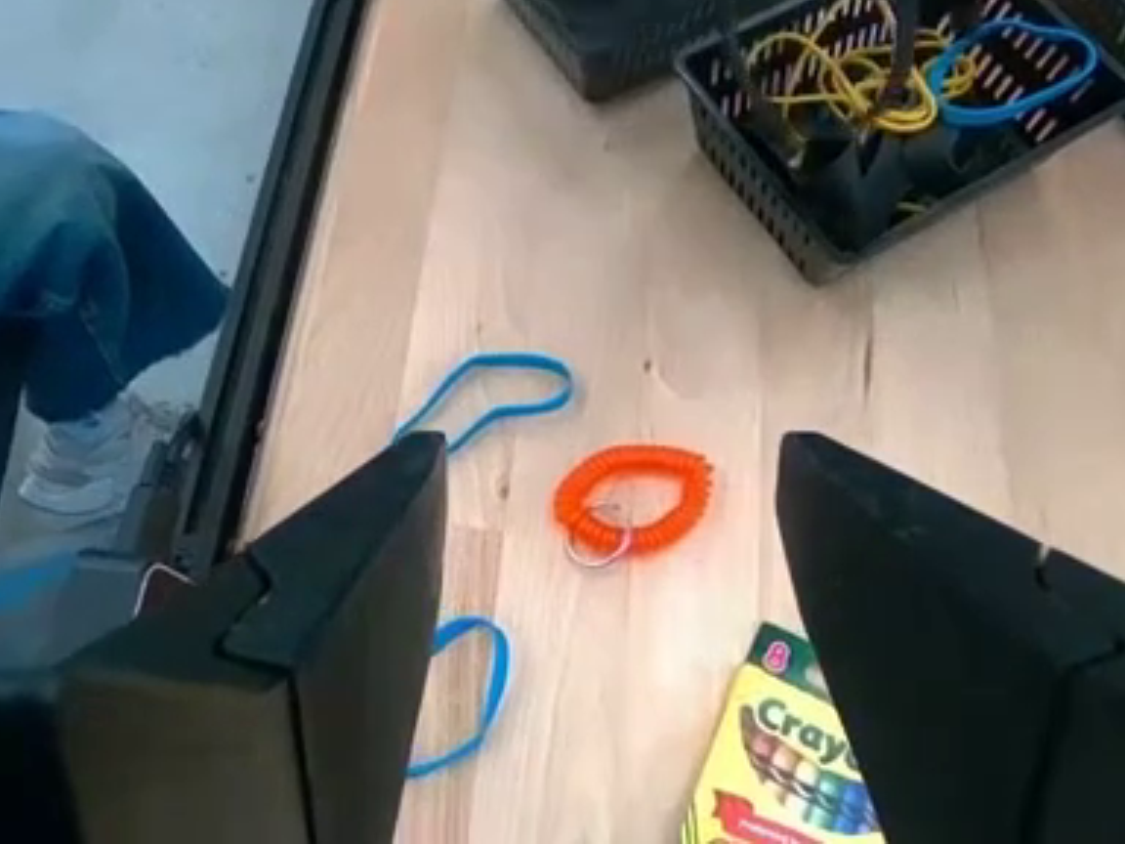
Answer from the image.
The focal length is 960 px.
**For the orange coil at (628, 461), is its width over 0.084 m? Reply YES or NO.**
NO

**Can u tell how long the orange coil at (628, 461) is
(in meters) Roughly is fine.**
about 0.06 m

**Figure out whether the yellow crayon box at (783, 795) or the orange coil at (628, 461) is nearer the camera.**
the yellow crayon box

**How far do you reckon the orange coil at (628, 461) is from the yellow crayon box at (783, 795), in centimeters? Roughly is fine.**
about 12 cm

